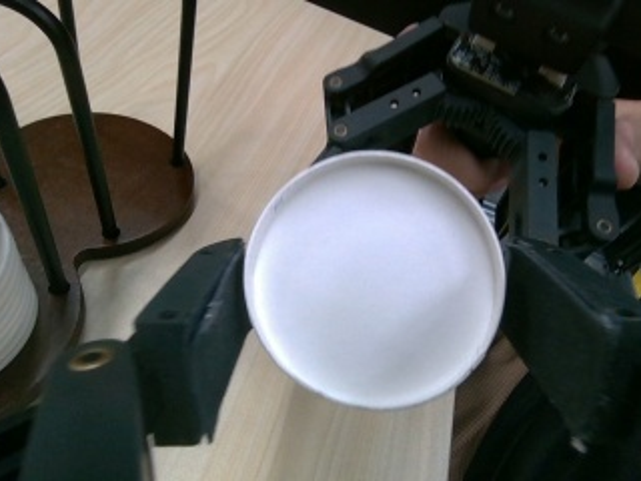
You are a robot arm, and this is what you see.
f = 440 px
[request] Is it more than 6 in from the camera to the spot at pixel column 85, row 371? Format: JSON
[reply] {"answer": false}
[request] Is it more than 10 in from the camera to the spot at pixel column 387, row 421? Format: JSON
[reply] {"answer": false}
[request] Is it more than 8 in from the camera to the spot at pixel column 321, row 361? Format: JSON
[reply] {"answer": false}
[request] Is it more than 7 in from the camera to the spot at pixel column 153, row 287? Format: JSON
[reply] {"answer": true}
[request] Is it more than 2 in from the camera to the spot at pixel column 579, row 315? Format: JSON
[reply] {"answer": true}
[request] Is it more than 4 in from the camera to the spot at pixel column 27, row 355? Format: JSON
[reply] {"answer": true}
